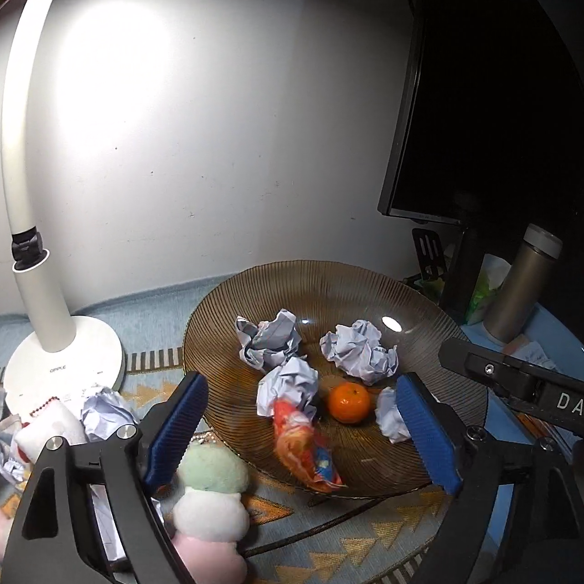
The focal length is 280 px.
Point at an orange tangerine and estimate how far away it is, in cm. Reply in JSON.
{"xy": [349, 402], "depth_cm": 22.6}
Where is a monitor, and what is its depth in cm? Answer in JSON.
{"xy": [462, 132], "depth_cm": 22.7}
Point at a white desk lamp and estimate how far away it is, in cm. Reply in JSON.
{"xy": [66, 360], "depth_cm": 20.9}
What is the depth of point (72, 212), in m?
0.221
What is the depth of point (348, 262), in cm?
42.6
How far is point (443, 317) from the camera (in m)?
0.283
